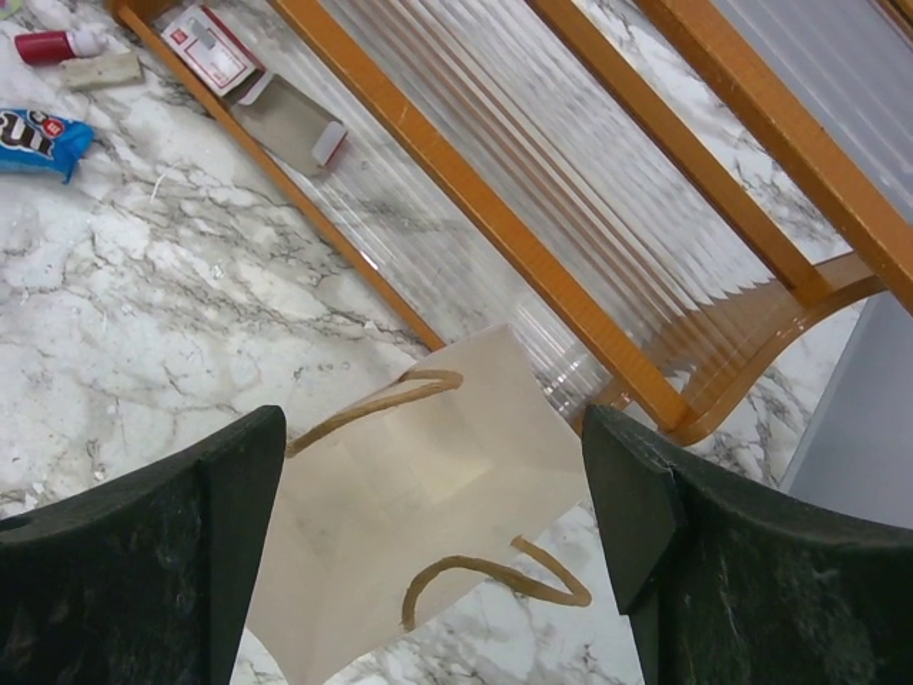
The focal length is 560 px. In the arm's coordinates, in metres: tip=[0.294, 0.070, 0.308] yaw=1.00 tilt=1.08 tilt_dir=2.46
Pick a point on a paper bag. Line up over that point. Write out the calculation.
Paper bag: pixel (420, 484)
Spot straight below the gripper: (371, 439)
Offset right in the image ≈ 0.038 m
Offset up in the image ≈ -0.035 m
Image right, in the arm's axes = (cos(yaw), sin(yaw)) = (cos(1.00), sin(1.00)) = (0.540, 0.841)
Image up, in the arm's axes = (-sin(yaw), cos(yaw)) = (-0.841, 0.540)
Move = offset right · image right + offset up · image up = 0.038 · (0.540, 0.841) + (-0.035) · (-0.841, 0.540) = (0.050, 0.013) m
Target = tip + move = (0.294, 0.070) + (0.050, 0.013) = (0.344, 0.083) m
Length of the move = √(0.050² + 0.013²) = 0.052 m
Lined up to begin with (within 0.02 m)? 0.052 ≥ 0.02, so no
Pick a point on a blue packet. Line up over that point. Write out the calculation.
Blue packet: pixel (39, 141)
Spot straight below the gripper: (371, 439)
Offset right in the image ≈ -0.234 m
Offset up in the image ≈ 0.203 m
Image right, in the arm's axes = (cos(yaw), sin(yaw)) = (cos(1.00), sin(1.00)) = (0.540, 0.841)
Image up, in the arm's axes = (-sin(yaw), cos(yaw)) = (-0.841, 0.540)
Move = offset right · image right + offset up · image up = -0.234 · (0.540, 0.841) + 0.203 · (-0.841, 0.540) = (-0.297, -0.087) m
Target = tip + move = (0.294, 0.070) + (-0.297, -0.087) = (-0.003, -0.017) m
Length of the move = √((-0.297)² + (-0.087)²) = 0.309 m
Lined up to begin with (within 0.02 m)? 0.309 ≥ 0.02, so no
